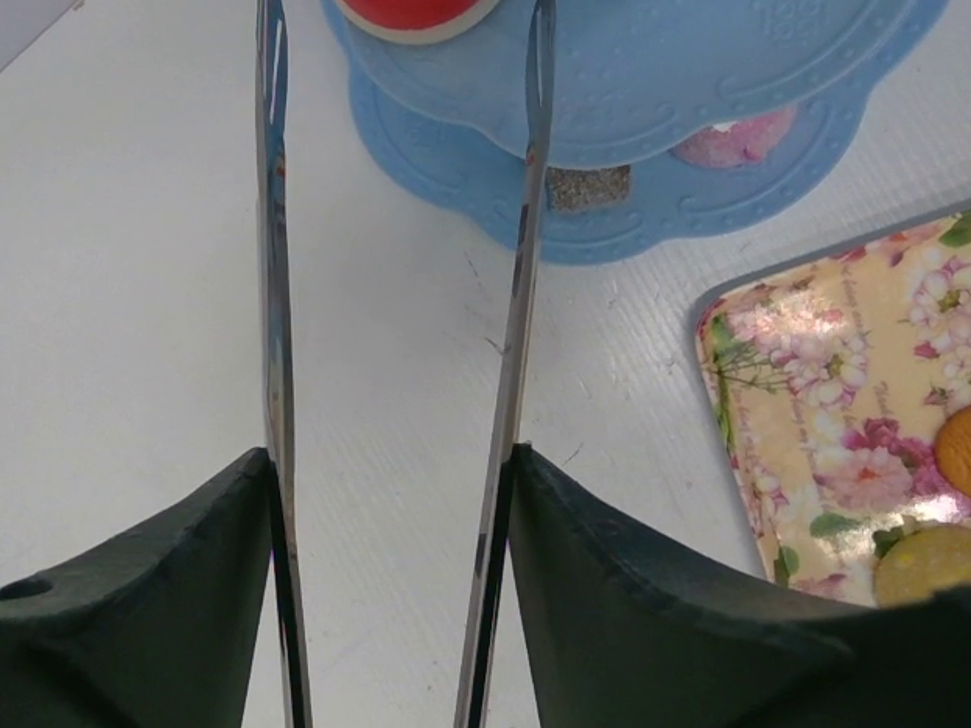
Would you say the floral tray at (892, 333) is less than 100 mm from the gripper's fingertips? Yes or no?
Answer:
no
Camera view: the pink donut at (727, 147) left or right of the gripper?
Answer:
right
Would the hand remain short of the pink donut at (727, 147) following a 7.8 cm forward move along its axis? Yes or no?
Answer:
yes
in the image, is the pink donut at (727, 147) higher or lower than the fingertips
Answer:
higher
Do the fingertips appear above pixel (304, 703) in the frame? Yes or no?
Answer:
yes
